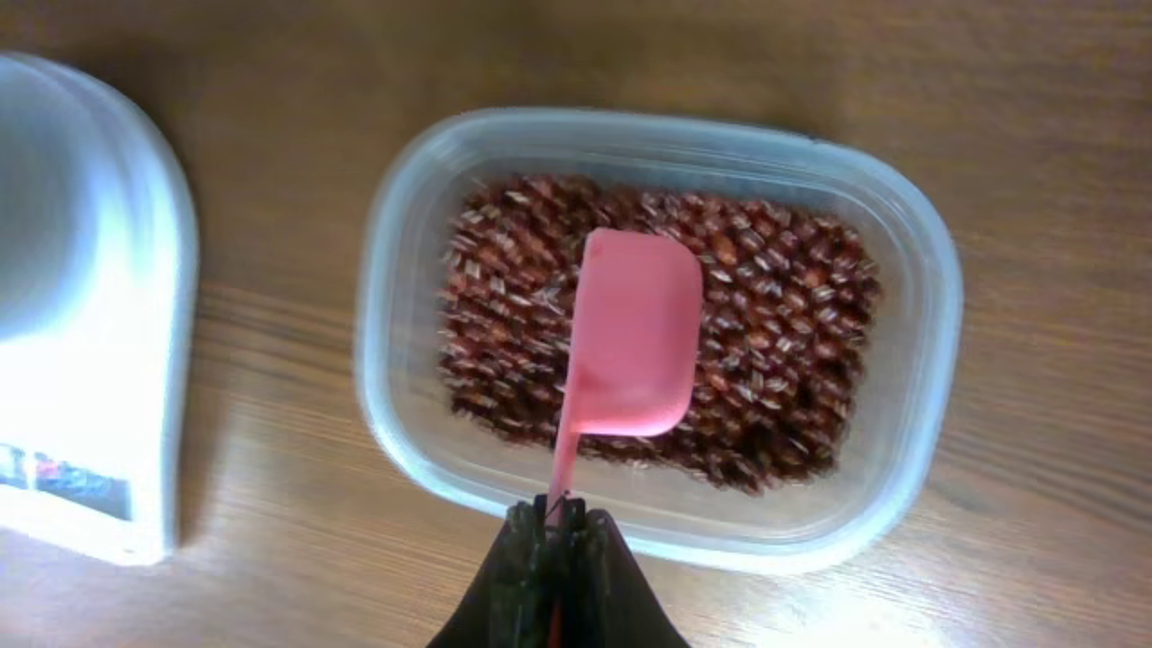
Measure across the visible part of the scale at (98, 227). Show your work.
True size: about 22.3 cm
Opposite edges: (98, 81), (98, 557)
Apparent size = 557 - 81 = 476 px
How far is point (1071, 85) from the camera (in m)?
0.20
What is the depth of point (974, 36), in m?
0.20
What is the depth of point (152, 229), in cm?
24.7
